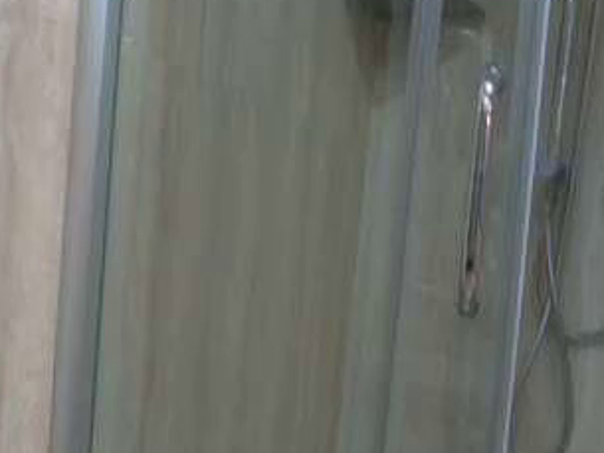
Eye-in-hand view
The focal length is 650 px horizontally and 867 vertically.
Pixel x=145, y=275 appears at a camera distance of 672 millimeters.
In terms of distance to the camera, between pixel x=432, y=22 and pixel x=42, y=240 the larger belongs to pixel x=42, y=240.
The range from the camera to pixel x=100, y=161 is 678 millimeters.
